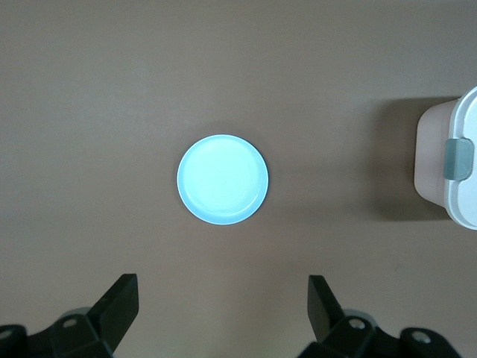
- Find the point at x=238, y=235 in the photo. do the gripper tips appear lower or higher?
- lower
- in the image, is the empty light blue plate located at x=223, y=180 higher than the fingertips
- yes
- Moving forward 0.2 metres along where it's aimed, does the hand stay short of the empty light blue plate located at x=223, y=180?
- yes
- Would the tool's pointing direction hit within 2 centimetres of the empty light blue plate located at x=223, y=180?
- no
